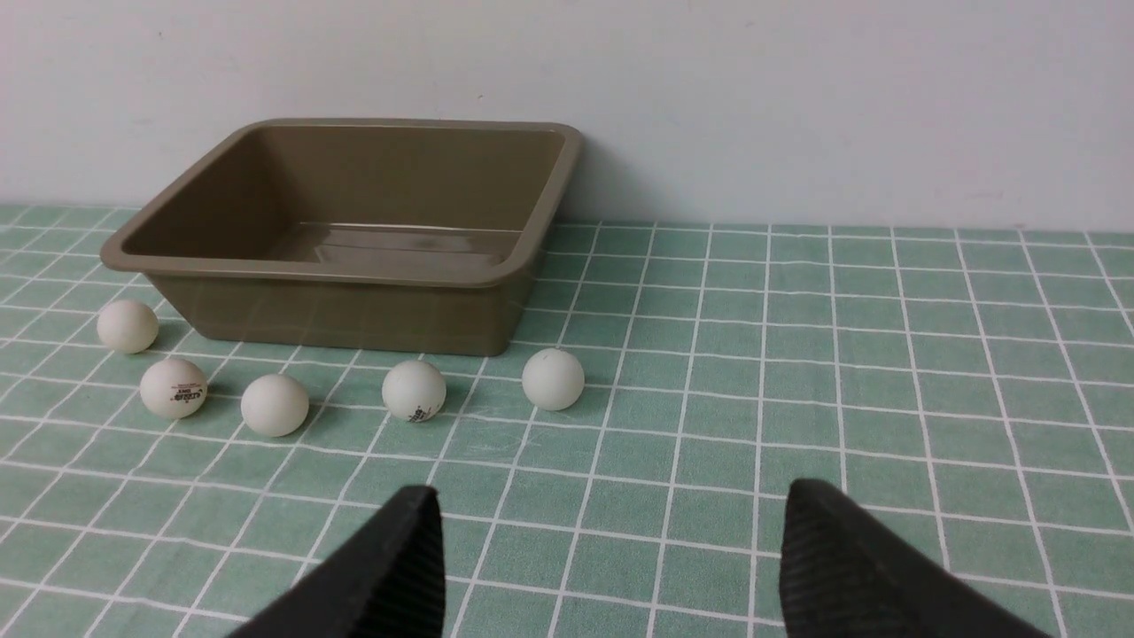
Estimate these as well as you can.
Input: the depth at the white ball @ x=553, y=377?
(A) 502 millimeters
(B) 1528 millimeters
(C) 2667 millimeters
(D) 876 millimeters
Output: (A) 502 millimeters
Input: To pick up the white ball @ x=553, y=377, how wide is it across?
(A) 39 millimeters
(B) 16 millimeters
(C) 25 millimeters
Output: (A) 39 millimeters
